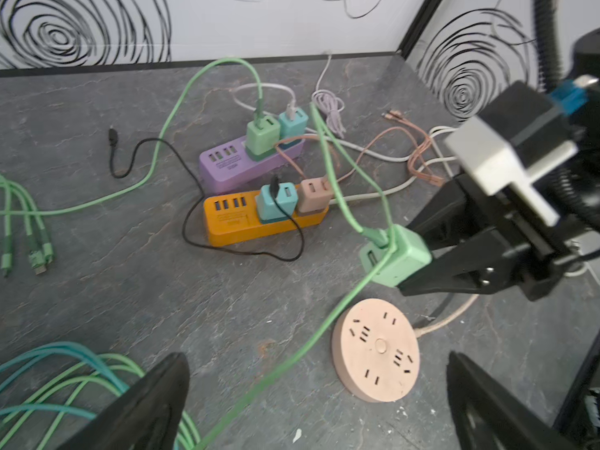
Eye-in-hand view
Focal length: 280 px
**Question:** If someone slid the purple power strip seen at (228, 168) over to the teal adapter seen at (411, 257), would it travel up or down in the frame?
Options: up | down
**Answer:** down

**Question:** To end up at the teal adapter, does the purple power strip seen at (228, 168) have to move farther from the camera or closer to it?
Options: farther | closer
**Answer:** closer

**Question:** Which side of the gripper jaws is the teal adapter on in the image, right or left?
Options: right | left
**Answer:** right

